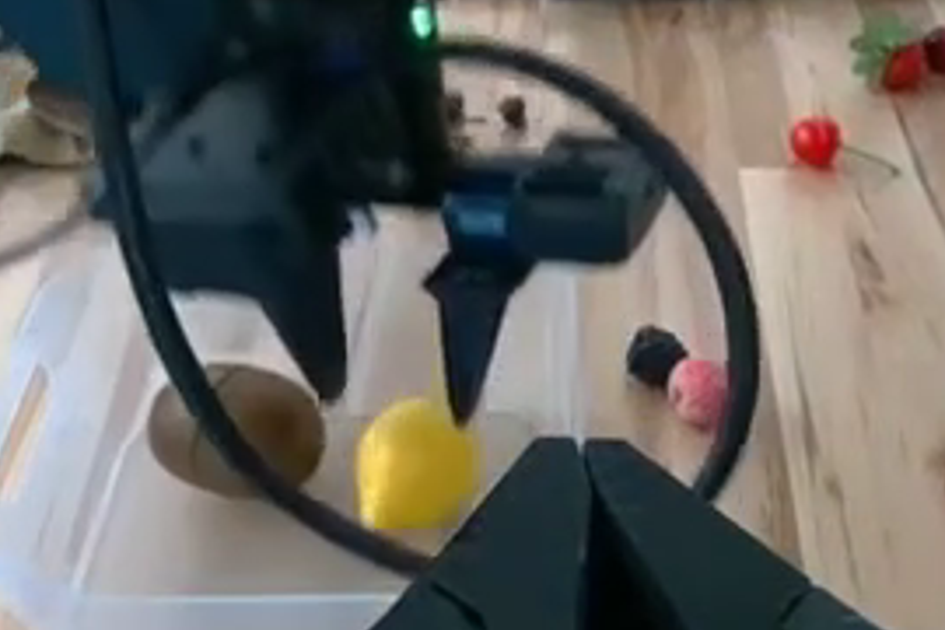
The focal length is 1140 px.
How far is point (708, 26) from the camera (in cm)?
68.3
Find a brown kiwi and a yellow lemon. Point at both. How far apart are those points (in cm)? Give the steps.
Brown kiwi: at (271, 407), depth ≈ 42.1 cm
Yellow lemon: at (411, 453), depth ≈ 41.3 cm
Gap in the image plane ≈ 5.5 cm
Depth gap = 42.1 - 41.3 = 0.8 cm
Total distance = sqrt(gap in the image plane^2 + depth gap^2) = sqrt(5.5^2 + 0.8^2) = 5.6 cm
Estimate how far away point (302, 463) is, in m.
0.427
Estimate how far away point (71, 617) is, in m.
0.369
